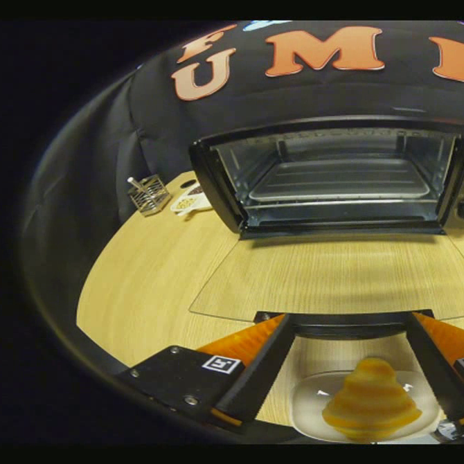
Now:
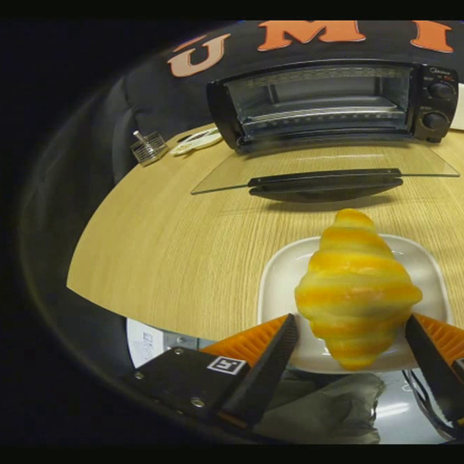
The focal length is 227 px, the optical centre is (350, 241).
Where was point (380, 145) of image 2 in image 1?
[405, 237]
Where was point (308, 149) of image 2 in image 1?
[322, 241]
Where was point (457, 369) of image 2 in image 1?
on the gripper
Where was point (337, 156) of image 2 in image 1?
[356, 257]
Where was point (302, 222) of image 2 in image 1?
[319, 357]
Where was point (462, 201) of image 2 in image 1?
out of view
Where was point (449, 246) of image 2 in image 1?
out of view
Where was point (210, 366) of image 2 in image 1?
on the gripper
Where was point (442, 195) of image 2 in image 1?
out of view
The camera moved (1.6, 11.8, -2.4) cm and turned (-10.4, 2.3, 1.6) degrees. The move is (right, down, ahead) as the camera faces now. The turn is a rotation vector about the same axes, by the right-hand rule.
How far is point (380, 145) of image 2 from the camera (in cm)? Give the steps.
Match in image 1: (405, 237)
Lens distortion: too large to triangulate
Estimated depth ≈ 34.7 cm
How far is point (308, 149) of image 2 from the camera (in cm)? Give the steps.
Match in image 1: (322, 241)
Lens distortion: too large to triangulate
Estimated depth ≈ 34.2 cm
